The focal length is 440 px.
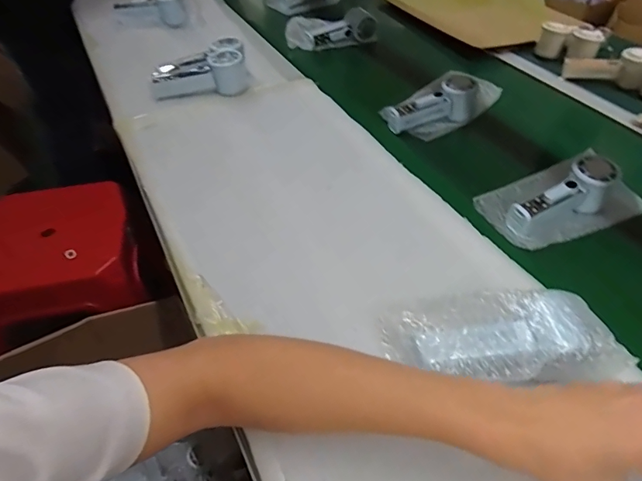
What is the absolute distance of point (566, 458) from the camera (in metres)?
0.271

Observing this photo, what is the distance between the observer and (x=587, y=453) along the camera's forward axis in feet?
0.873

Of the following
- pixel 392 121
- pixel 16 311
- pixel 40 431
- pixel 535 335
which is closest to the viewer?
pixel 40 431

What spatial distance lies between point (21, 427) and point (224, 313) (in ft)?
0.704

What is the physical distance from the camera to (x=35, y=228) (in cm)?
89.0

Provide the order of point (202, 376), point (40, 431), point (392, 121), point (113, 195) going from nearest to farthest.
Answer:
point (40, 431)
point (202, 376)
point (392, 121)
point (113, 195)

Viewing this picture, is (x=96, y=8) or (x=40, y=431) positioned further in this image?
(x=96, y=8)

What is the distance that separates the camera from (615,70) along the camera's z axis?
763 millimetres

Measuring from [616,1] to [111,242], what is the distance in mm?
2694

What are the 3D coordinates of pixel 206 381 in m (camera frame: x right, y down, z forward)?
(-0.081, 0.100, 0.324)

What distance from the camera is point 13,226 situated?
897 mm

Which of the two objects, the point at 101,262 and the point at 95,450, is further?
the point at 101,262

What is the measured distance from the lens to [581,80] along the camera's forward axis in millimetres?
802

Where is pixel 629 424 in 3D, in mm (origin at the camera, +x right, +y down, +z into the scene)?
(189, 112, 263)

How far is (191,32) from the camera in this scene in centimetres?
95.7

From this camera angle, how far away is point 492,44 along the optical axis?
0.855m

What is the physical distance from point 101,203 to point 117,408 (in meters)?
0.738

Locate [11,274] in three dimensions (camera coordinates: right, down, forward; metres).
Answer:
(-0.552, 0.059, 0.825)

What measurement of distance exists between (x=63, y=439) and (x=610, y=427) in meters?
0.320

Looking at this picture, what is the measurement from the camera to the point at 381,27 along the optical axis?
0.908 m

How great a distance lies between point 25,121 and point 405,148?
3.551 ft

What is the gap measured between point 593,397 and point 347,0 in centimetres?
107.4

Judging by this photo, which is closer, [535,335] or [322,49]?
[535,335]
